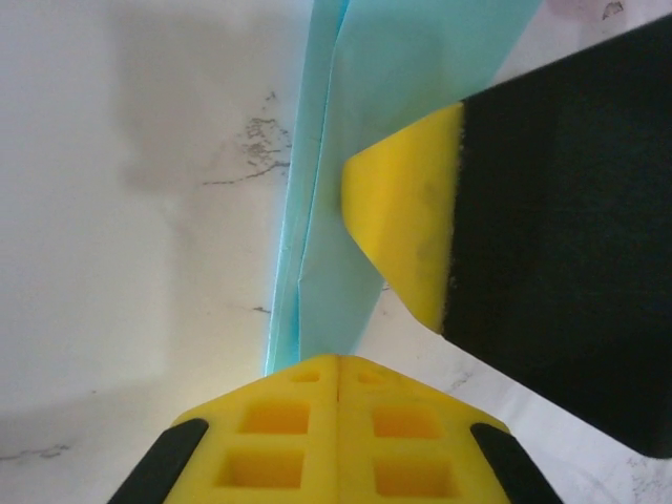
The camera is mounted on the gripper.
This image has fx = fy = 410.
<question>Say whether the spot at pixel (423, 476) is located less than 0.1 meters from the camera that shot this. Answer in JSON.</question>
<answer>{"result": true}</answer>
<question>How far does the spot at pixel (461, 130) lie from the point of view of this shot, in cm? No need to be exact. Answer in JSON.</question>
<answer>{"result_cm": 6}</answer>
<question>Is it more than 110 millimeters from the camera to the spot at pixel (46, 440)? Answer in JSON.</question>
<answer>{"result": false}</answer>
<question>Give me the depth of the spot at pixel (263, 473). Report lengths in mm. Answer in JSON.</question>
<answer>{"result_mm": 58}</answer>
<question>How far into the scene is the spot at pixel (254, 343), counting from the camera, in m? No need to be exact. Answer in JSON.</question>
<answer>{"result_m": 0.09}</answer>
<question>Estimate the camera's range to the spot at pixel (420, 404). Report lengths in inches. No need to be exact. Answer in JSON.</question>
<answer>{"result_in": 3}</answer>
